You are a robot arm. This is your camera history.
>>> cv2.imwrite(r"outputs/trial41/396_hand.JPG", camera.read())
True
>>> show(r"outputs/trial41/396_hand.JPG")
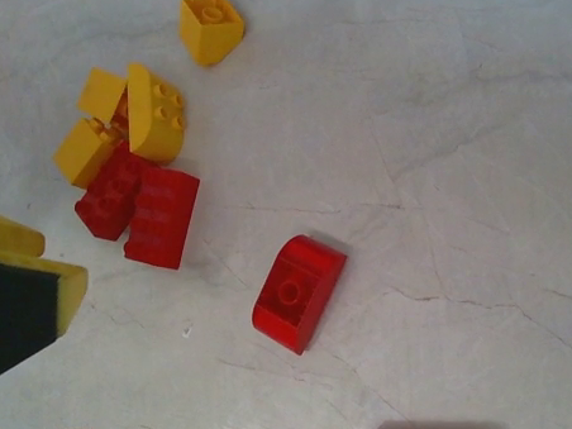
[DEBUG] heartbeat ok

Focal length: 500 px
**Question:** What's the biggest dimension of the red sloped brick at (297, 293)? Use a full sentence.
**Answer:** The true length of the red sloped brick at (297, 293), not its pixel size, is 6.0 cm.

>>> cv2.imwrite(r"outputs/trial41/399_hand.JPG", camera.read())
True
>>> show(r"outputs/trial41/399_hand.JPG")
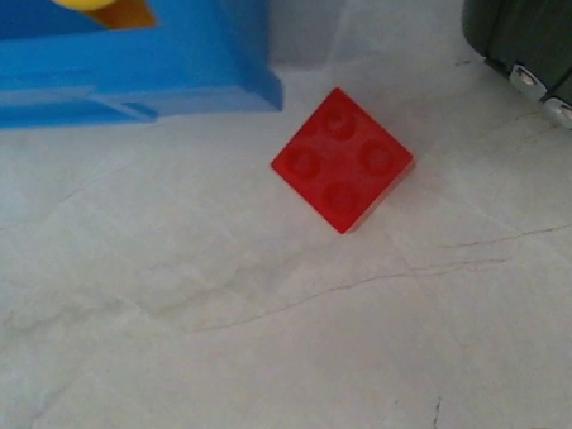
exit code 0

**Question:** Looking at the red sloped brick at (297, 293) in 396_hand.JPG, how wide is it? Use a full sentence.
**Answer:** The width across the red sloped brick at (297, 293) in 396_hand.JPG works out to 3.7 cm.

